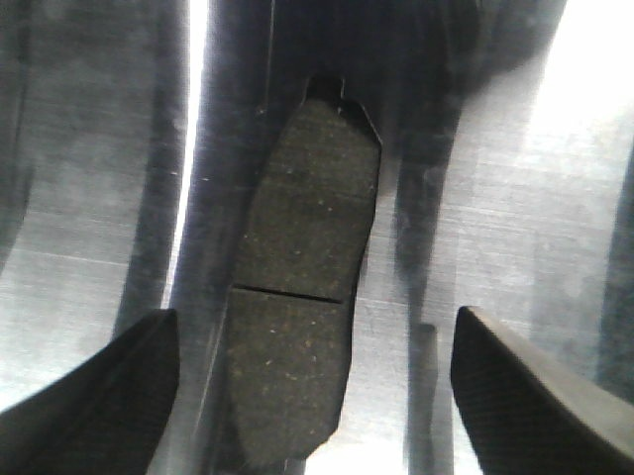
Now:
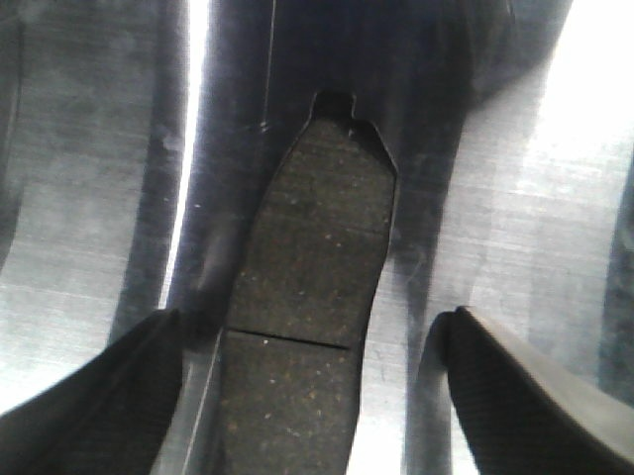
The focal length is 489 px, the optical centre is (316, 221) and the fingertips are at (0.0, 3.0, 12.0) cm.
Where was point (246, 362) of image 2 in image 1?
[248, 315]
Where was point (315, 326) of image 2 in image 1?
[310, 281]
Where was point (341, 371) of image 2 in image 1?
[333, 321]
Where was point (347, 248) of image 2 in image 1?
[337, 212]
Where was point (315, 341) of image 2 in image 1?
[310, 295]
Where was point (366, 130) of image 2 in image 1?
[353, 108]
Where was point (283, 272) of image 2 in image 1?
[281, 234]
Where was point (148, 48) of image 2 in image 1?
[158, 40]
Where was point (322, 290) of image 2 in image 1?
[316, 249]
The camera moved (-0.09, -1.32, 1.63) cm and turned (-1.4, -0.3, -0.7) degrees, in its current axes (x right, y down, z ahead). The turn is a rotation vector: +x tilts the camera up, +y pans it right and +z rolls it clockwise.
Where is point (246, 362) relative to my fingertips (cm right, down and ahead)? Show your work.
Same point in image 1: (248, 315)
Lens distortion: small
Corrected for the turn = (248, 315) rotated by (1.4, 0.3, 0.7) degrees = (250, 302)
Parallax in y = 302 - 362 = -60 px
Pixels from centre = 302 - 221 = 81 px
Depth = (focal length * move down - pixels from centre * move ahead) / parallax = (489 * (-1.32) - 81 * 1.63) / (-60) = (-645.48 - 132.03) / (-60) = -777.51 / (-60) = 13.0 cm
Right of the camera = (x - centre x) * depth / focal length = (246 - 316) * 13.0 / 489 = -1.9 cm
Down from the camera = (y - centre y) * depth / focal length = (362 - 221) * 13.0 / 489 = 3.7 cm
Offset = (right, down, depth) - fingertips = (-1.9, 3.7, 13.0) - (0.0, 3.0, 12.0) = (-1.9, 0.7, 1.0) cm
If I closed now, would that point be between the fingertips? maybe
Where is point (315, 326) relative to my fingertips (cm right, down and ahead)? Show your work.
Same point in image 1: (310, 281)
Lens distortion: small
Corrected for the turn = (310, 281) rotated by (1.4, 0.3, 0.7) degrees = (312, 269)
Parallax in y = 269 - 326 = -57 px
Pixels from centre = 269 - 221 = 48 px
Depth = (focal length * move down - pixels from centre * move ahead) / parallax = (489 * (-1.32) - 48 * 1.63) / (-57) = (-645.48 - 78.24) / (-57) = -723.72 / (-57) = 12.7 cm
Right of the camera = (x - centre x) * depth / focal length = (315 - 316) * 12.7 / 489 = 0.0 cm
Down from the camera = (y - centre y) * depth / focal length = (326 - 221) * 12.7 / 489 = 2.7 cm
Offset = (right, down, depth) - fingertips = (0.0, 2.7, 12.7) - (0.0, 3.0, 12.0) = (0.0, -0.3, 0.7) cm
If I closed now, would that point be between the fingertips? maybe
